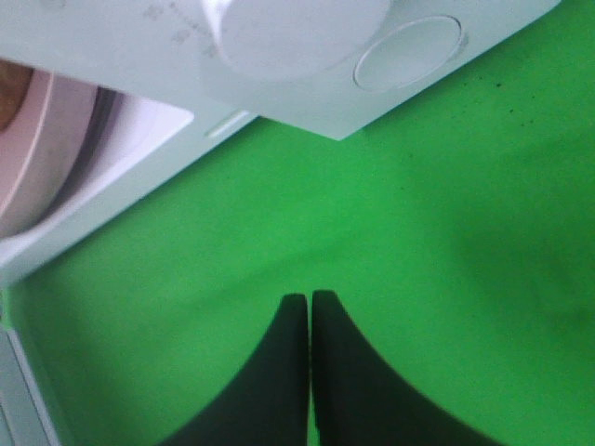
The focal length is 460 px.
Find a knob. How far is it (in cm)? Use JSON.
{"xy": [267, 39], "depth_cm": 8.7}
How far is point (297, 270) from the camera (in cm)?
21.5
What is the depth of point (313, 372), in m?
0.101
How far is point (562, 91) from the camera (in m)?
0.157
